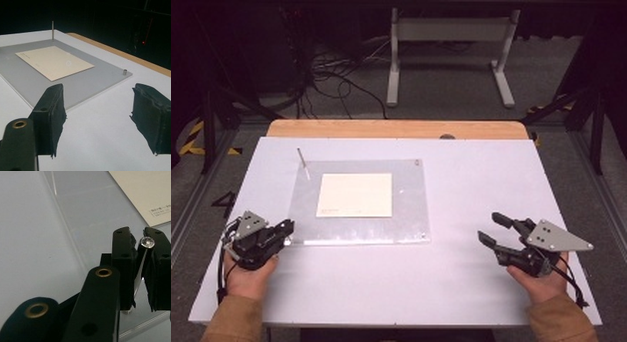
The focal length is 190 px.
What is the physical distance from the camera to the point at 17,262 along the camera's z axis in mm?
156

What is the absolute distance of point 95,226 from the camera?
0.172 m

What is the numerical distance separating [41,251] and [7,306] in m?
0.047

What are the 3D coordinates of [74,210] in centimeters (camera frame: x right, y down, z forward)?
(-0.9, -4.4, 18.6)

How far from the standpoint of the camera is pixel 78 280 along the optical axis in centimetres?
14.2

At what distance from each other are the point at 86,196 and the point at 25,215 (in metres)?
0.061

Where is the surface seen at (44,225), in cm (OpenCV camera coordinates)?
(-3.5, -2.7, 17.7)

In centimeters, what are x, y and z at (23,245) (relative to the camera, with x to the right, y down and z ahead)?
(-4.8, -0.9, 16.5)

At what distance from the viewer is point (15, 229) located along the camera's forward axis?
0.177 metres

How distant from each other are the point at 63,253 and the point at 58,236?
1.9 centimetres

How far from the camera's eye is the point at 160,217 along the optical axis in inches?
6.82

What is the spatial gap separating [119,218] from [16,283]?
0.101 m

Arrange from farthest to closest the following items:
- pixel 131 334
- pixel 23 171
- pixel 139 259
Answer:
pixel 23 171, pixel 131 334, pixel 139 259

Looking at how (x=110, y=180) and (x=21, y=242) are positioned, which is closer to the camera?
(x=21, y=242)

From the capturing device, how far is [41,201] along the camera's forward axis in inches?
7.77

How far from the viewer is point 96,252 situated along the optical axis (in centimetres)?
15.5

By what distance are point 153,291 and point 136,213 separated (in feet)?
0.399

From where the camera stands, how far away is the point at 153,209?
180 millimetres

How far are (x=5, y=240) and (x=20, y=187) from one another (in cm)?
7.3

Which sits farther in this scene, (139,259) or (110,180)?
(110,180)

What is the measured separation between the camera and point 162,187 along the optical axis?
0.201 meters

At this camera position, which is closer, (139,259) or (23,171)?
(139,259)

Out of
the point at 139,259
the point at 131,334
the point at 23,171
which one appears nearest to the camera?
the point at 139,259
